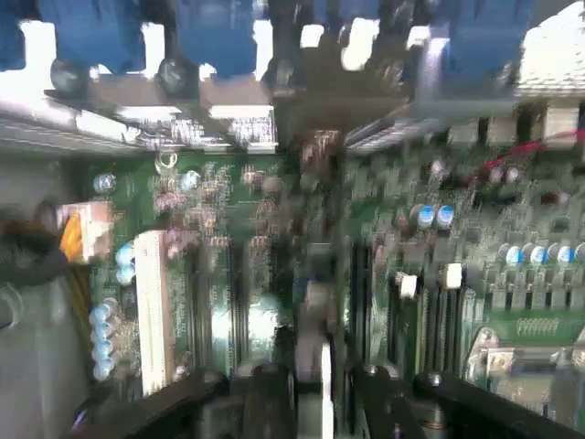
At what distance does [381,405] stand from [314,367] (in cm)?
3.4

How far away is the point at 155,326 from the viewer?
0.171 m

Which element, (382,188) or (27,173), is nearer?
(27,173)

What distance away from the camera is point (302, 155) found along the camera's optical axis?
6.68 inches

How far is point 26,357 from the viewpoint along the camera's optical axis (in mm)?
145

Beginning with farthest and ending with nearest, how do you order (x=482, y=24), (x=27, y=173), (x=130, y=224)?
(x=130, y=224) > (x=27, y=173) > (x=482, y=24)

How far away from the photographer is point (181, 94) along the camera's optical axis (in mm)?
68

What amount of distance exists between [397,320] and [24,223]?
171 mm

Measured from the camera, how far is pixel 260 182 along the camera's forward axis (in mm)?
176

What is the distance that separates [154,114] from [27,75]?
0.079 ft

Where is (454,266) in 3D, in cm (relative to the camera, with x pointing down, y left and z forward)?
(2.0, -7.5, 16.5)

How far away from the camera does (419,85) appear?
66 millimetres

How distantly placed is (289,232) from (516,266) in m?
0.119

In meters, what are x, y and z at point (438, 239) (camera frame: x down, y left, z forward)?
(0.008, -0.074, 0.181)

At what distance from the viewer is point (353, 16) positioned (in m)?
0.062

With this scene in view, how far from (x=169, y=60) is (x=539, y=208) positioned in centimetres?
19.0

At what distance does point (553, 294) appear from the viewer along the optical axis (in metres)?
0.185

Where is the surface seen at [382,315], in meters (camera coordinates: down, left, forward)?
(0.047, -0.046, 0.183)

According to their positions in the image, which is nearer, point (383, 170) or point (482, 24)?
point (482, 24)

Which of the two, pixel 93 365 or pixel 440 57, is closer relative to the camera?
pixel 440 57

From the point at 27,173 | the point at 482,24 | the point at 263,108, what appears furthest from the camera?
the point at 27,173

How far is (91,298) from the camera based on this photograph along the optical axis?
0.586ft

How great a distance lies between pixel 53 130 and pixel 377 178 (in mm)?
134
